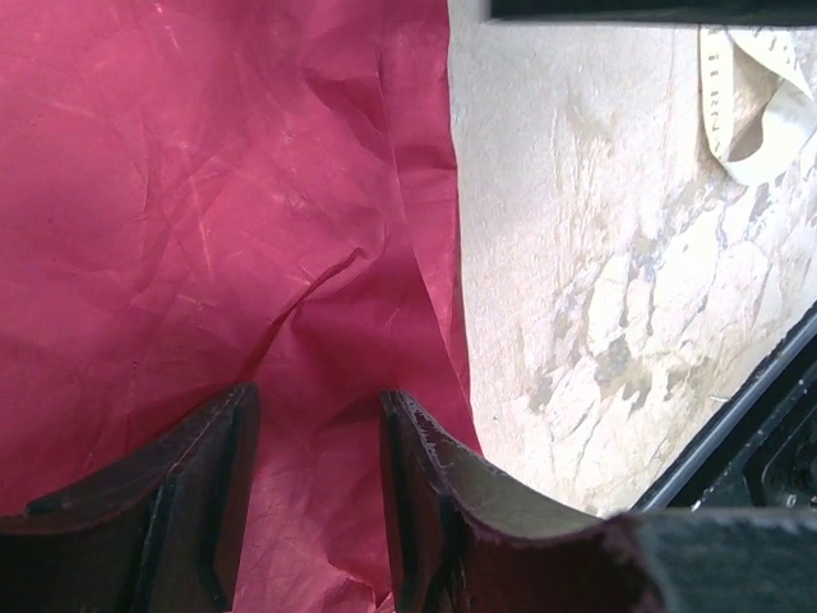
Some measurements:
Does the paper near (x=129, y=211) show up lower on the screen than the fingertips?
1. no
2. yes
1. no
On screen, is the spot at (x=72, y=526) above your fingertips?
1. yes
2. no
2. no
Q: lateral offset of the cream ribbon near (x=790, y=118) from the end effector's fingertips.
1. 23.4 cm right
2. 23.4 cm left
1. 23.4 cm right
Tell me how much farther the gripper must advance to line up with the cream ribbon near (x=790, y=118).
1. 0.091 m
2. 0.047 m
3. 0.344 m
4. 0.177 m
4. 0.177 m
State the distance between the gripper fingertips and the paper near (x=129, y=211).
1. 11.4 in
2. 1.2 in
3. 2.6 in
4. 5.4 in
3. 2.6 in
